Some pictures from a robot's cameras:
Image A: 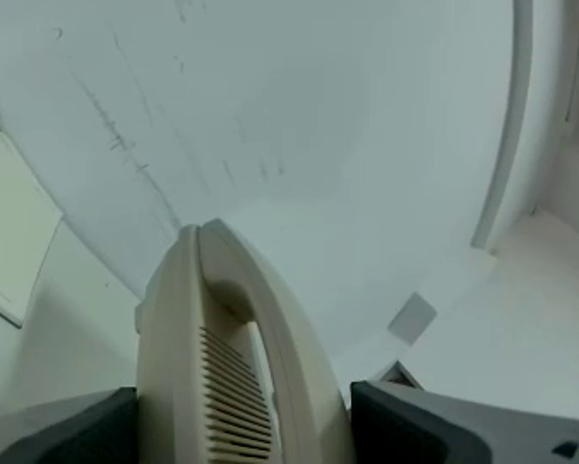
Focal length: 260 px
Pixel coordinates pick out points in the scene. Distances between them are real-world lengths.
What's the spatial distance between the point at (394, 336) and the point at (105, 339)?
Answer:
1.295 meters
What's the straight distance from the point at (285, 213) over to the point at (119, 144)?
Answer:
0.326 meters
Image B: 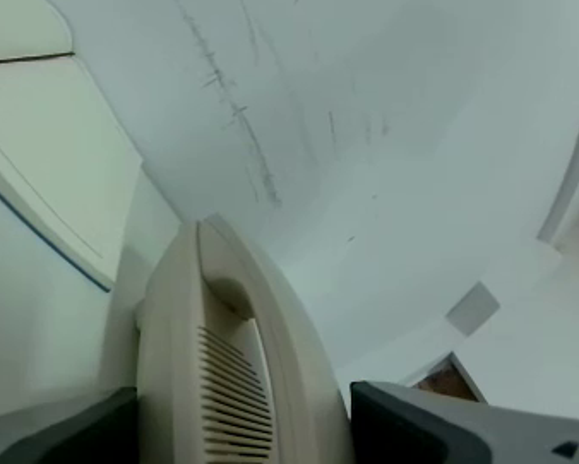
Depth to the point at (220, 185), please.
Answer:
0.359 meters
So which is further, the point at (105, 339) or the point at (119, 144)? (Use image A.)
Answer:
the point at (119, 144)
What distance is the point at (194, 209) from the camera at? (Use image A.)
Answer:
0.414 meters
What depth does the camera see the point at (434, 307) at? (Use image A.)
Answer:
1.122 meters
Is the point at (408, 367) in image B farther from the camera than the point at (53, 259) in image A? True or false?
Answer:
true
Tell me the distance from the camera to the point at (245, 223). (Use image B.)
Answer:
0.412 meters
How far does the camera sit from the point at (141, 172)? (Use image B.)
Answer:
0.289 meters
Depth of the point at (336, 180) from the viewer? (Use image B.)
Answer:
0.435 meters
